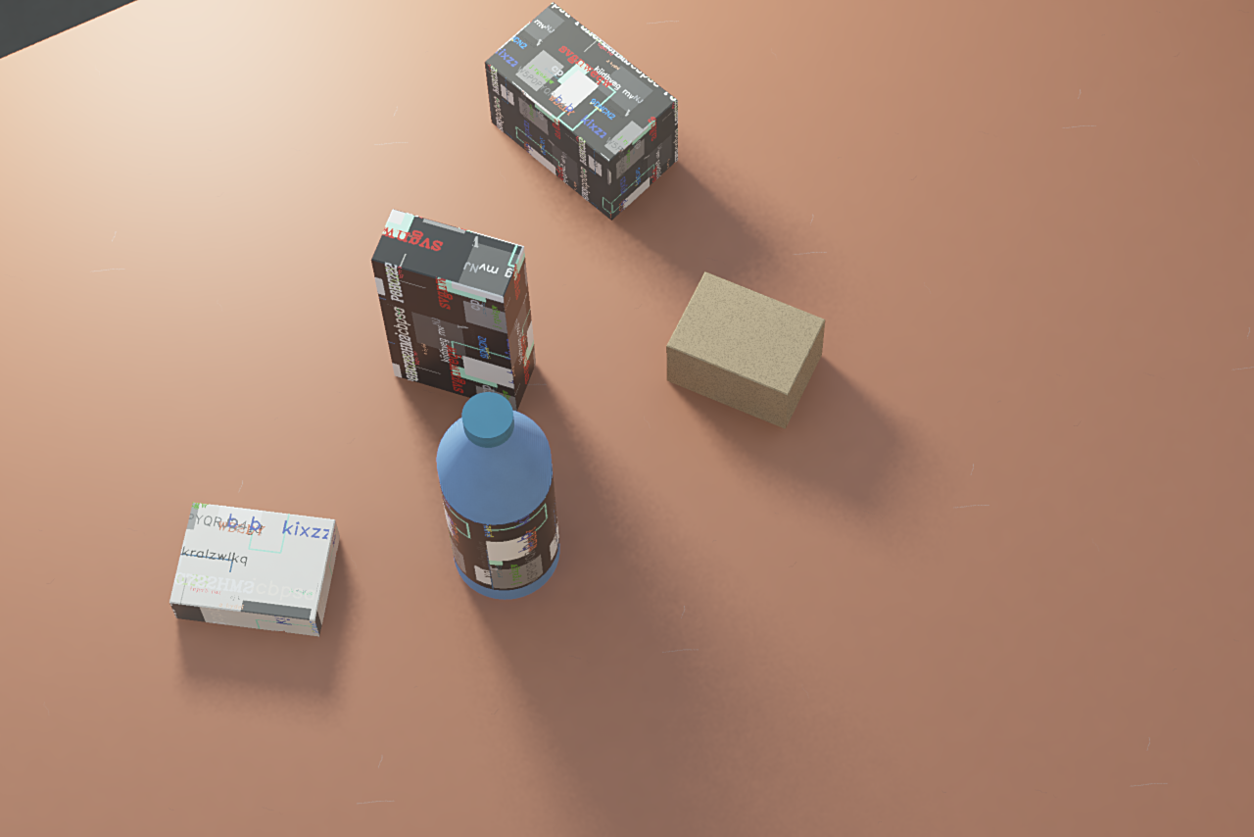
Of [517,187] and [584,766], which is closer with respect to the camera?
[584,766]

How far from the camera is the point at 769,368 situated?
5.855ft

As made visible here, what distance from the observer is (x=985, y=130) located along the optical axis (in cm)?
192.1

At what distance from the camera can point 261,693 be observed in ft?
5.73

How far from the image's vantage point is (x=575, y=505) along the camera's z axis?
180.0 cm

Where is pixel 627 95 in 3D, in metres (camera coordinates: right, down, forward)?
(0.000, -0.216, 1.847)

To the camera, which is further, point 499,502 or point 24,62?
point 24,62

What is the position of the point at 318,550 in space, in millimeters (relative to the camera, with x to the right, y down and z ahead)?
(-196, 84, 1758)

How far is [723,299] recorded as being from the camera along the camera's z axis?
180.7 cm

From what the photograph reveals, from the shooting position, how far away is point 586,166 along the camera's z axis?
1858 millimetres

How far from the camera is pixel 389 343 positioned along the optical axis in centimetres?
180.1

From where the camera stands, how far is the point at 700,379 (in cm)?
181.4

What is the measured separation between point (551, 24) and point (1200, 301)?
476mm

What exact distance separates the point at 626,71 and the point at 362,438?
30.3cm

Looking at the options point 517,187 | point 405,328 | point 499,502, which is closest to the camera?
point 499,502

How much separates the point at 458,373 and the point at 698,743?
291mm

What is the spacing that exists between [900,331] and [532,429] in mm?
316
